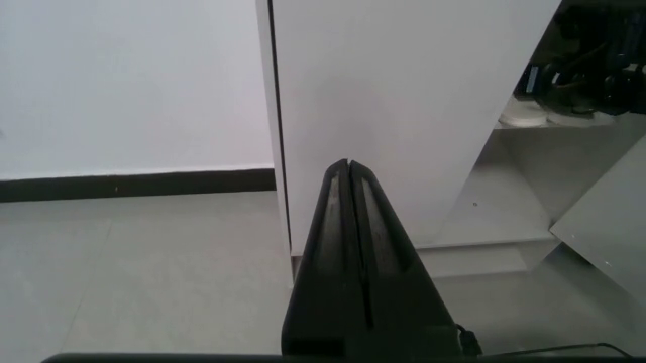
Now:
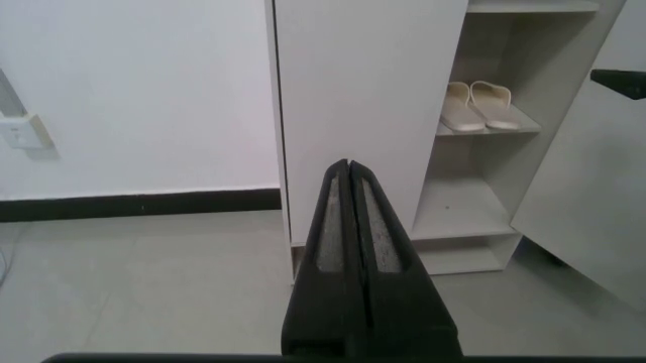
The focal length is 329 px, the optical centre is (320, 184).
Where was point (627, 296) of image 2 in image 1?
out of view
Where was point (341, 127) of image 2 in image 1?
[360, 129]
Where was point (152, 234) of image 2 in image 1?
[129, 221]
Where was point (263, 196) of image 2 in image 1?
[259, 176]
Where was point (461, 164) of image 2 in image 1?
[495, 147]
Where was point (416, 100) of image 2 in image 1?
[471, 93]
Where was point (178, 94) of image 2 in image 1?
[142, 56]
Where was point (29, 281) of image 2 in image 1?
out of view
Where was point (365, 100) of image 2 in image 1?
[399, 93]
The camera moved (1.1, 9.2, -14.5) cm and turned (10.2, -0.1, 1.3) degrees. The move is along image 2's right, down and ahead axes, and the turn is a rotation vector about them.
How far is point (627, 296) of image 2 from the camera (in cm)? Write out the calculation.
In image 1: out of view, so can't triangulate
Estimated depth ≈ 56.5 cm
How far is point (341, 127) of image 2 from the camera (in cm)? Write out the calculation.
In image 1: (360, 129)
Lens distortion: small
Corrected for the turn = (360, 129) rotated by (-10.2, 0.1, -1.3) degrees = (359, 187)
Parallax in y = 187 - 127 = 60 px
Pixels from centre = 187 - 184 = 3 px
Depth = (focal length × move down - pixels from centre × move ahead) / parallax = (329 × 9.2 - 3 × (-14.5)) / 60 = (3026.8 - (-43.5)) / 60 = 3070.3 / 60 = 51.2 cm
